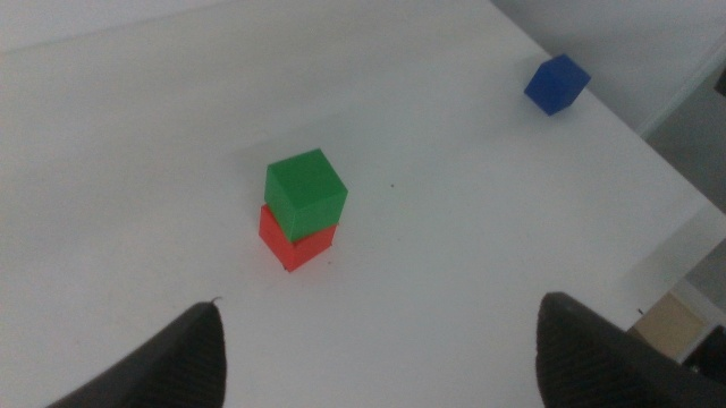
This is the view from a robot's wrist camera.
the green cube @ (306, 192) left/right from fingers: 4.8 centimetres left
range to the red cube @ (296, 253) from gripper tips: 34.6 centimetres
the green cube @ (306, 192) distance along gripper axis: 28.8 centimetres
